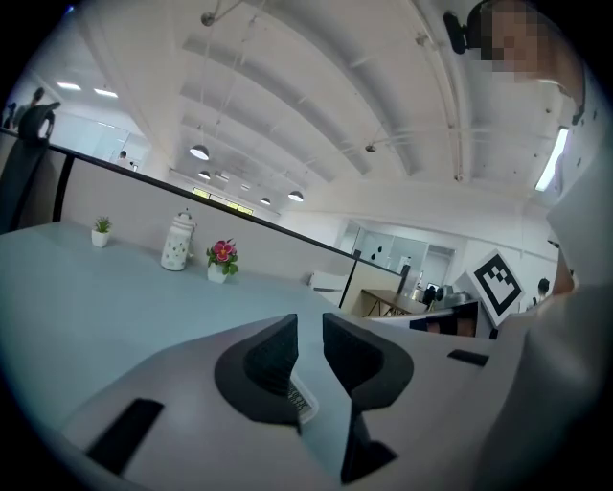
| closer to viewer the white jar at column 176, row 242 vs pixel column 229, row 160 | The white jar at column 176, row 242. |
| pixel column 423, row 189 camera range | 2.86 metres. |
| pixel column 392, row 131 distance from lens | 2.19 metres. |
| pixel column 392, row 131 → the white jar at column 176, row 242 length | 3.52 metres. |
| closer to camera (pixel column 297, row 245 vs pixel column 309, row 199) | Pixel column 297, row 245. |
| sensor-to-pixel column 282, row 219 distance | 6.12 metres. |
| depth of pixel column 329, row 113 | 2.47 metres. |
